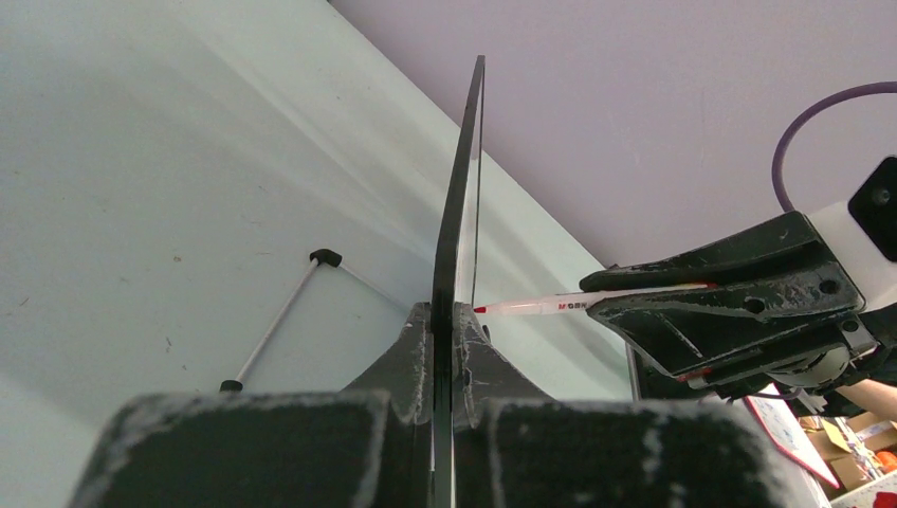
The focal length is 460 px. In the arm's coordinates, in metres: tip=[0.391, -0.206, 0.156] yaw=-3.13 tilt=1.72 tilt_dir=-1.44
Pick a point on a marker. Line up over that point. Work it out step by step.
Marker: pixel (555, 304)
Where the gripper would land: (256, 484)
Gap right in the image ≈ 0.081 m
Gap up in the image ≈ 0.062 m
Image right, in the arm's axes = (cos(yaw), sin(yaw)) = (cos(-3.13), sin(-3.13)) = (-1.000, -0.012)
Image up, in the arm's axes = (-sin(yaw), cos(yaw)) = (0.012, -1.000)
Move = gap right · image right + gap up · image up = 0.081 · (-1.000, -0.012) + 0.062 · (0.012, -1.000) = (-0.080, -0.063) m
New position = tip + move = (0.391, -0.206) + (-0.080, -0.063) = (0.311, -0.269) m
Distance to move = √((-0.080)² + (-0.063)²) = 0.102 m
Already lined up (within 0.02 m)? 0.102 ≥ 0.02, so no
